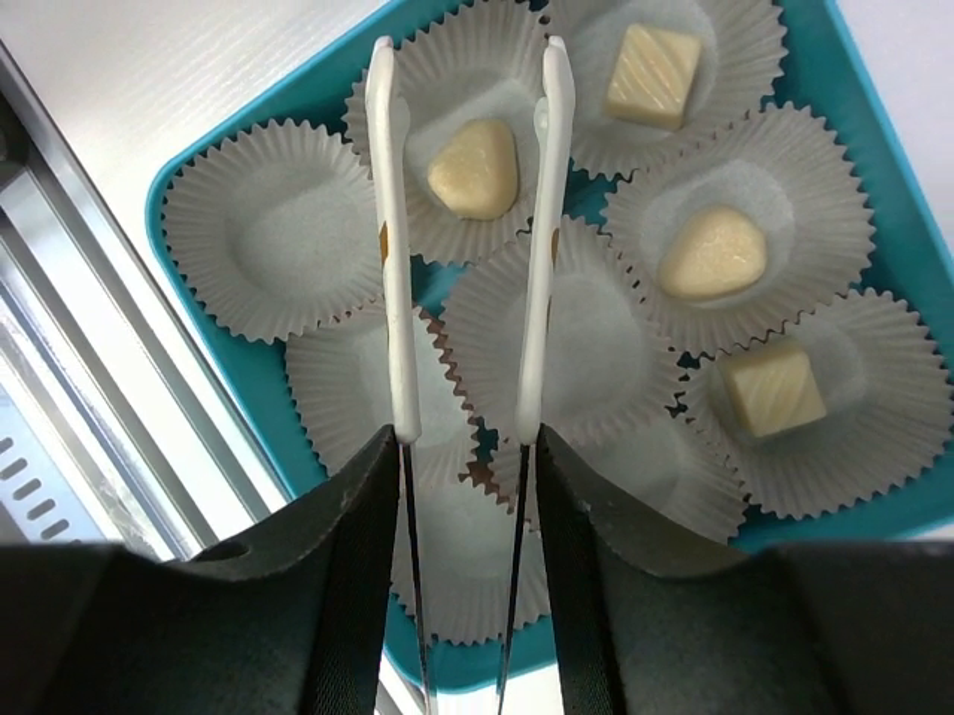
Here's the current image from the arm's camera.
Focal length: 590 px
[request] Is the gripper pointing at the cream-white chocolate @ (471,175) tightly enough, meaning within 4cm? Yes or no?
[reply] Yes.
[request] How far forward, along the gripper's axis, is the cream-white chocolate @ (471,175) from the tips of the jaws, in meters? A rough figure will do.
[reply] Around 0.08m to go.
